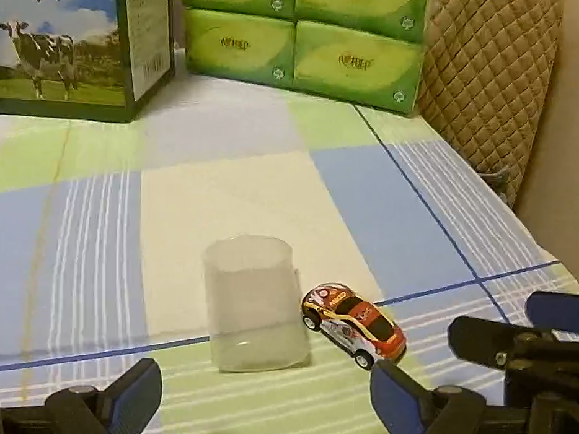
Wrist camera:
Operator: Give me the longest visible dimension of the car. Answer in meters.
Robot: 0.06
Operator: I'm about to grab the plastic cup. How wide is it, in meters?
Robot: 0.06
Operator: How far is it from the car near (353, 322) over to the plastic cup near (249, 277), in meters?
Robot: 0.07
Operator: Would a ruler show the car as wider than 0.01 meters?
Robot: yes
Operator: Depth-wise, the plastic cup or the cardboard box near (49, 17): which comes first?
Robot: plastic cup
Operator: Find the distance between the cardboard box near (49, 17) and the cow near (43, 54). Answer in meters.
Robot: 0.04
Operator: What's the camera's distance to the car, in meters?
Robot: 0.25
